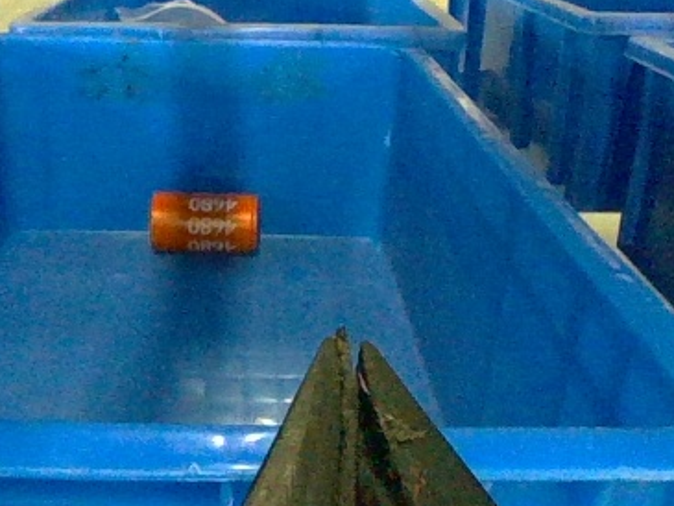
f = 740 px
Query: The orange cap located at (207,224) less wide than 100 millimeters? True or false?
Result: true
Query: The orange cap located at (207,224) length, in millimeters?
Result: roughly 80 millimeters
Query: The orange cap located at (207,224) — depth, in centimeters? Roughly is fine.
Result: roughly 54 centimeters
